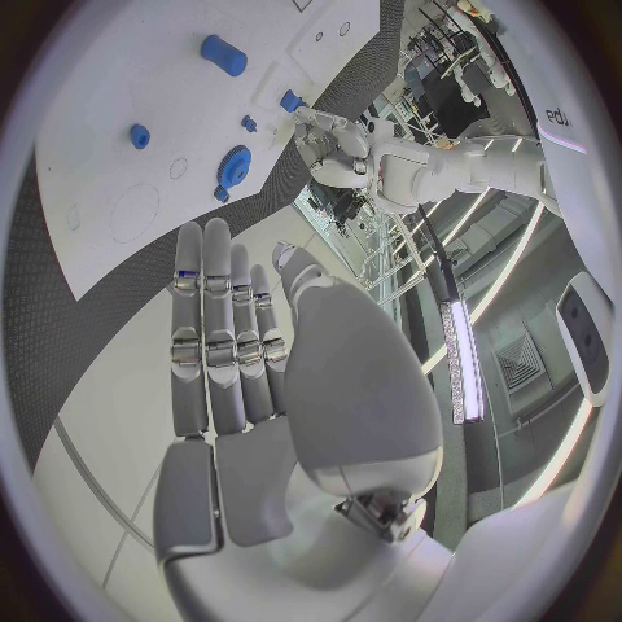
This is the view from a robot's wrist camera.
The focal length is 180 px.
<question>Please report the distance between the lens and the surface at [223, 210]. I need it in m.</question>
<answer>0.318 metres</answer>
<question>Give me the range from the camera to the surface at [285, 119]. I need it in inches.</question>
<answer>9.1 inches</answer>
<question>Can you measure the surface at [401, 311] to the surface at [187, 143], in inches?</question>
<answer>103.4 inches</answer>
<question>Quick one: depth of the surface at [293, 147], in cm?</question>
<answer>33.9 centimetres</answer>
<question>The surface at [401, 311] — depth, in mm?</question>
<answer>2276 millimetres</answer>
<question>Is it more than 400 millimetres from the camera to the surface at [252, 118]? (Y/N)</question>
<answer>N</answer>
